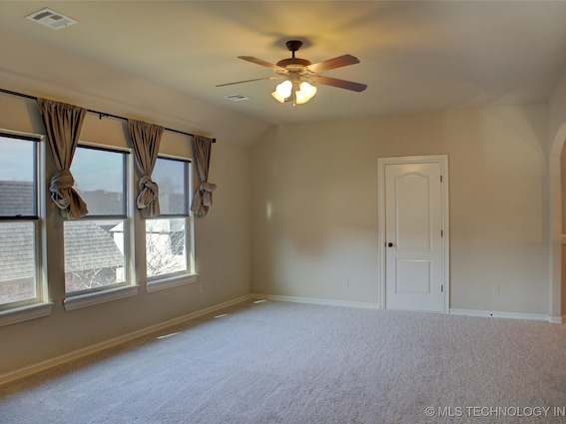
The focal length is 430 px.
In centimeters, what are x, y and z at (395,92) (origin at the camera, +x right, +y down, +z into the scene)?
(128, -136, 485)

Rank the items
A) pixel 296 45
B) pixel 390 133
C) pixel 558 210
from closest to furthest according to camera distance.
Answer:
1. pixel 296 45
2. pixel 558 210
3. pixel 390 133

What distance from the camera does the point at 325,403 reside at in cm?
311

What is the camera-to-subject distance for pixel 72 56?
369 centimetres

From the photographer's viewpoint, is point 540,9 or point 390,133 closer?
point 540,9

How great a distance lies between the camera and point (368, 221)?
6206 millimetres

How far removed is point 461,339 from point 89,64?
4.61m

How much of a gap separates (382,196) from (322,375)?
315 centimetres

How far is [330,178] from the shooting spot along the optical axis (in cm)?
645

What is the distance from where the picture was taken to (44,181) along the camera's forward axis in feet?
12.7

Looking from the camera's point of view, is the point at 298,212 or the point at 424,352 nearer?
the point at 424,352

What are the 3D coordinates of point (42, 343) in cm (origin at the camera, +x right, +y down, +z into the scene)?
(-213, 117, 382)

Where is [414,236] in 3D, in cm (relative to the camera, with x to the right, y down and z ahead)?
(184, 35, 596)

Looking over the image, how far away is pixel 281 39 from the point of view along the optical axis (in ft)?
11.1

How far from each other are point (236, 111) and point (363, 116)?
5.96 ft

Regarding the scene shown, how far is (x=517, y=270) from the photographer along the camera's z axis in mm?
5468

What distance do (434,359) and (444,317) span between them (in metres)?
1.68

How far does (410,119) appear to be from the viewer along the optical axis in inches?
235

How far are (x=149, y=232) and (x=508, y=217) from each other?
14.9ft

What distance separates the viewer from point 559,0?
272cm

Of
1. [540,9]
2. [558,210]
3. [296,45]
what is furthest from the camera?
[558,210]

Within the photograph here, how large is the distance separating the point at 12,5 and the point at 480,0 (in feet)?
9.98

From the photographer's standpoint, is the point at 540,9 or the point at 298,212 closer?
the point at 540,9
